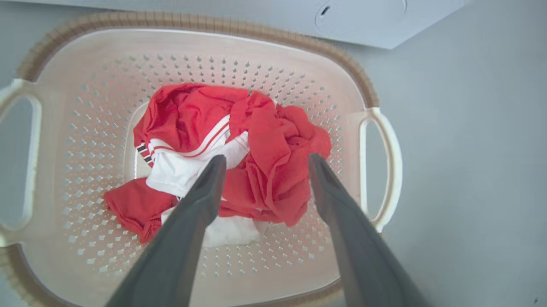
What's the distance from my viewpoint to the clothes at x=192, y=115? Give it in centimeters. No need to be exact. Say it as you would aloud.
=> Twenty-seven centimetres.
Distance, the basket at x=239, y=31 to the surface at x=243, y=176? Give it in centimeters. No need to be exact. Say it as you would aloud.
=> Fifteen centimetres.
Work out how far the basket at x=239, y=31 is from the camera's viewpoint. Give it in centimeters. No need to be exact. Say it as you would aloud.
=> Nineteen centimetres.
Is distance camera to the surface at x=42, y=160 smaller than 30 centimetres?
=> Yes.
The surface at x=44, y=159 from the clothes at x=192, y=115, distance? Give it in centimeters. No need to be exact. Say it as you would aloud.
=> Fifteen centimetres.
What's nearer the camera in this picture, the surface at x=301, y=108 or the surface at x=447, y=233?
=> The surface at x=301, y=108.
